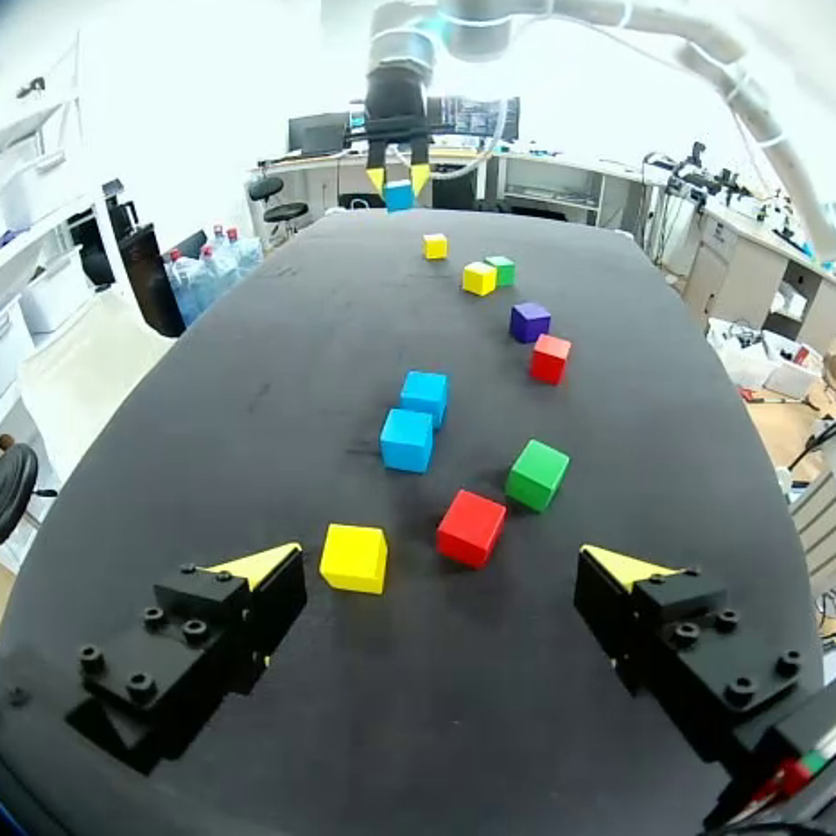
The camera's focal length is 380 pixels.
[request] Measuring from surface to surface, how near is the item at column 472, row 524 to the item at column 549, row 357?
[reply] 6.1 inches
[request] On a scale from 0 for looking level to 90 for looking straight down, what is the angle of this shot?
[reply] 46 degrees
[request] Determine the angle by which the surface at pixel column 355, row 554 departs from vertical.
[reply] 89 degrees
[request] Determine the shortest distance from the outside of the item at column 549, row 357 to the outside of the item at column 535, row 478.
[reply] 4.0 inches
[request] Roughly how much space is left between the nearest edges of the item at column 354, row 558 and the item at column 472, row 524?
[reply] 1.1 inches
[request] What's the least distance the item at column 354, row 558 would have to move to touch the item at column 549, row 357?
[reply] 8.0 inches
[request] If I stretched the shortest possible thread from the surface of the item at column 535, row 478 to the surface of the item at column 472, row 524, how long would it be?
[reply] 1.0 inches
